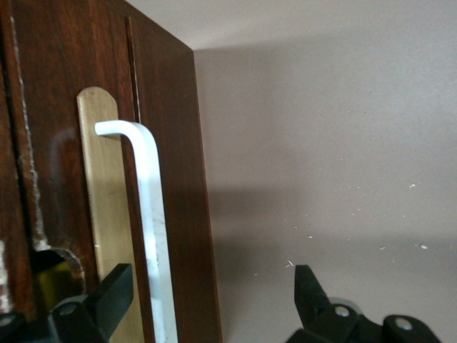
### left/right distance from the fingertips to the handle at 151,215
0.03 meters left.

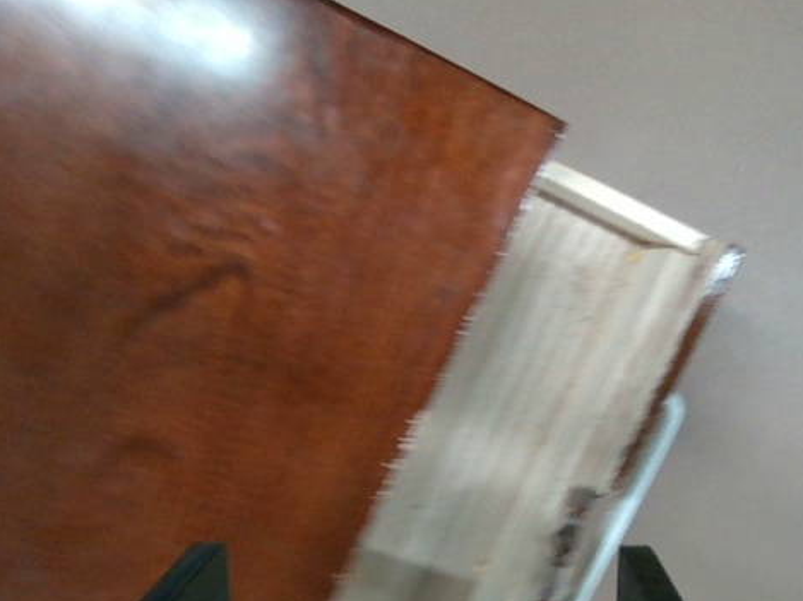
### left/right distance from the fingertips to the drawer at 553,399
0.06 meters right.

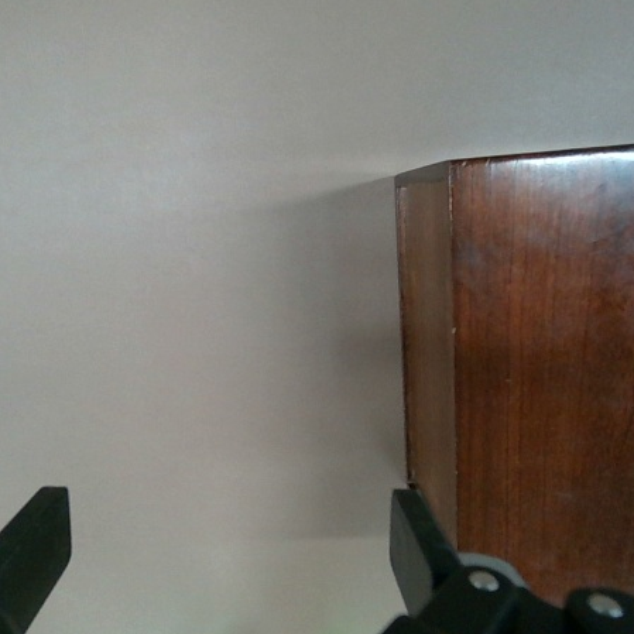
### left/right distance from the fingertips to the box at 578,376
0.23 meters right.

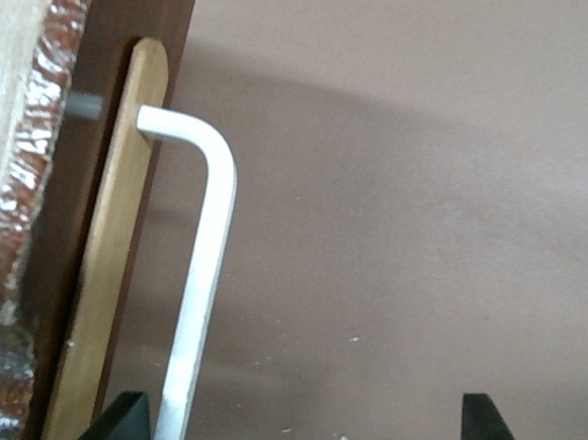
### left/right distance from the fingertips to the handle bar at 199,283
0.03 meters left.

